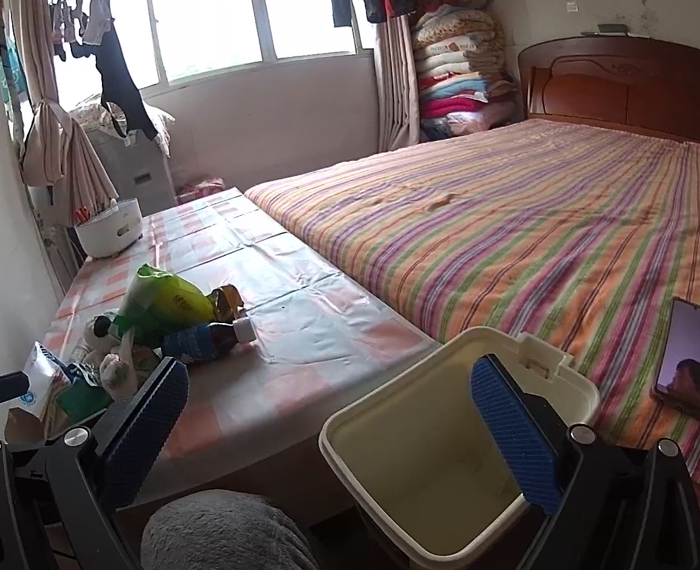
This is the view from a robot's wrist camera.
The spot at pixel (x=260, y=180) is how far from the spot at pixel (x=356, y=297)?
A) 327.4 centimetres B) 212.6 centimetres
B

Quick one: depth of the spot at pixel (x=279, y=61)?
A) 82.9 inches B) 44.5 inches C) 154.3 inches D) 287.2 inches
A

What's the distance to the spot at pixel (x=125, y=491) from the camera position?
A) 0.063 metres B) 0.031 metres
A

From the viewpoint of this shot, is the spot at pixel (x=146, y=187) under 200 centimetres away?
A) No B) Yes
B

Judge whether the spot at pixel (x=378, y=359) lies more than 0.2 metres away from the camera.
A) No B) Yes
B

